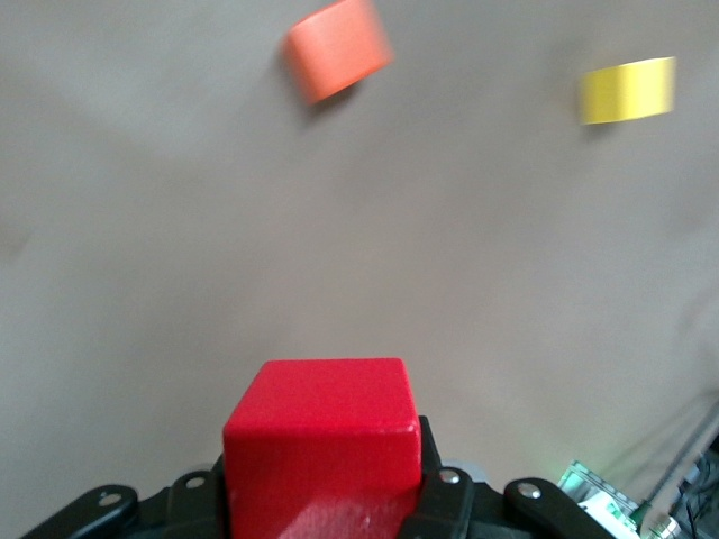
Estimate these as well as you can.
Q: Which one is farther, camera-wise: the red block located at column 322, row 444 or the surface at column 29, row 501? Answer in a sentence.
A: The surface at column 29, row 501 is the more distant one.
Q: From where the camera is, is the yellow cube located at column 628, row 90 the more distant one compared to the orange cube located at column 337, row 49? (Y/N)
A: Y
Q: What's the distance between the yellow cube located at column 628, row 90 and the red block located at column 322, row 444? Answer in a sentence.
A: I'd say 45.0 centimeters.
